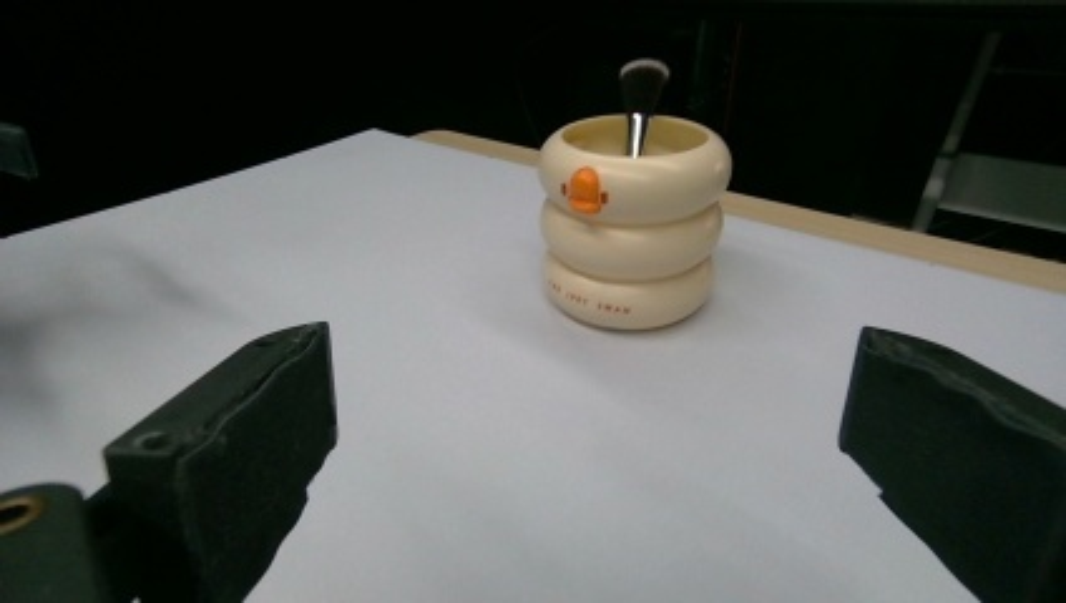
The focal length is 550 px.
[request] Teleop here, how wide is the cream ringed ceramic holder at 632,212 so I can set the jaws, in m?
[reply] Around 0.10 meters.
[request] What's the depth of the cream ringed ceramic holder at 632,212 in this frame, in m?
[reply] Around 0.26 meters.
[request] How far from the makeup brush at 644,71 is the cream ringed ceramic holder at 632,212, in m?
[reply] Around 0.10 meters.
